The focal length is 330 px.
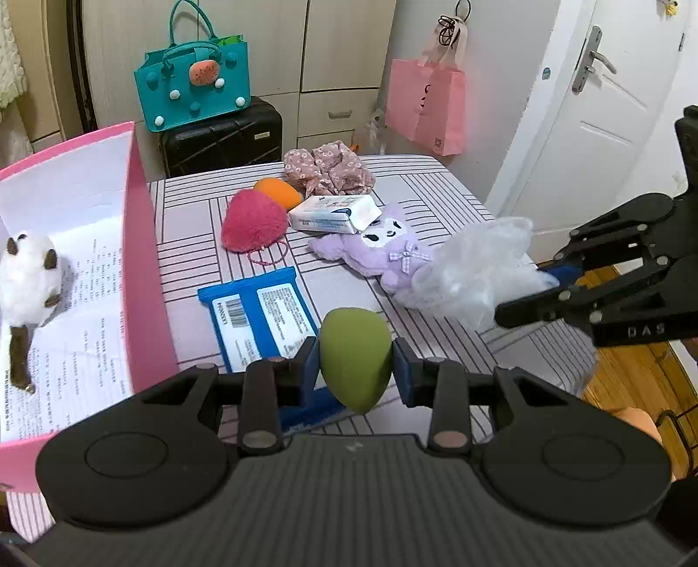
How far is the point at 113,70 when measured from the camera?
589 millimetres

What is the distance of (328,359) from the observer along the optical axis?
0.142 m

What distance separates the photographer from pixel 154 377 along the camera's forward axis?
13.0 centimetres

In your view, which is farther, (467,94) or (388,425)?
(467,94)

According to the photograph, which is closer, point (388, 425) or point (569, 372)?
point (388, 425)

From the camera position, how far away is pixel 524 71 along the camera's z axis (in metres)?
0.603

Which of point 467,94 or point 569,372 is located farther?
point 467,94

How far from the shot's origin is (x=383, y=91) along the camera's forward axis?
1125 millimetres

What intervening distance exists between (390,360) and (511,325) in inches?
3.26

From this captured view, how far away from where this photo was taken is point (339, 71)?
1005 mm

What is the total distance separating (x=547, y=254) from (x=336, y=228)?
4.502 ft

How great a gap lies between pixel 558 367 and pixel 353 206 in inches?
9.56

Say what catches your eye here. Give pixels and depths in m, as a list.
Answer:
- black suitcase (217, 135): 0.745 m
- striped bed (436, 183): 0.425 m

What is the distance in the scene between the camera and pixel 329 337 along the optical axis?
0.477 feet

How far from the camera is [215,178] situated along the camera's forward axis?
1.190 ft

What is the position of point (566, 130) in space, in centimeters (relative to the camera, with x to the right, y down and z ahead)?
(62.4, -40.8, 73.6)

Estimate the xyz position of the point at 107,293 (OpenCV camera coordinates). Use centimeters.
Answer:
(-21.7, 2.1, 22.9)

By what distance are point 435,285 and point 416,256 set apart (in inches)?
3.09
